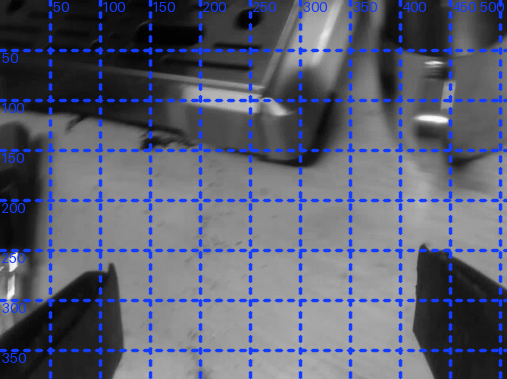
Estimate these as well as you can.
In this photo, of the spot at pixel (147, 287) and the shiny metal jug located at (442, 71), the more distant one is the spot at pixel (147, 287).
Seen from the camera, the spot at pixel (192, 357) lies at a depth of 11.1 in.
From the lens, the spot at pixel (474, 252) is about 10.3 in away.
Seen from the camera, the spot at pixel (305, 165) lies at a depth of 12.5 in.
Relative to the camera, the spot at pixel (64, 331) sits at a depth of 2.9 in.
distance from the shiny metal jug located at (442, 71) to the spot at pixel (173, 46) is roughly 7.0 in
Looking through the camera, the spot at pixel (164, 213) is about 13.2 in away.
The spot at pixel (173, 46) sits 12.7 in from the camera.
